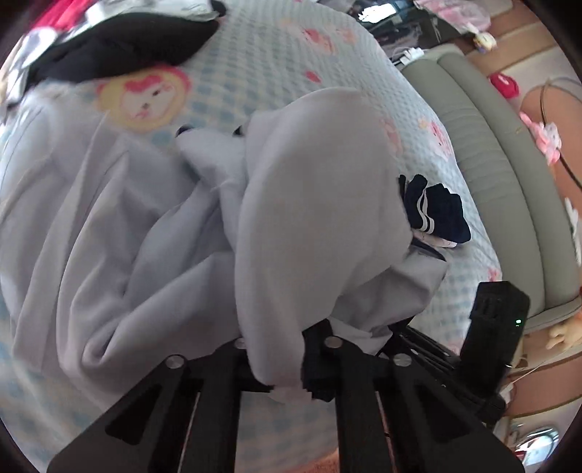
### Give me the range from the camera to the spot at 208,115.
From where the picture was taken, the spot at 208,115 is about 181 mm away.

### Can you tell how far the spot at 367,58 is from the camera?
The depth of the spot at 367,58 is 593 mm.

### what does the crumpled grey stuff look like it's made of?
soft fabric

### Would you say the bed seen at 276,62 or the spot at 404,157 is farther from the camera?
Of the pair the bed seen at 276,62 and the spot at 404,157, the one farther out is the spot at 404,157.

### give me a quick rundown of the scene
A black gripper is pinching a light grey piece of cloth over what looks like a bed with a pale, cartoon-patterned sheet. More crumpled grey cloth lies to the left, with some dark folded fabric nearby. A padded grey-green edge runs along the right side, with assorted clutter beyond it.

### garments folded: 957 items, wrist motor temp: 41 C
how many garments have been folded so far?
957 items have been folded so far.

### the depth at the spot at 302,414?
The range from the camera to the spot at 302,414 is 141 mm.

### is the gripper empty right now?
no, it's holding something

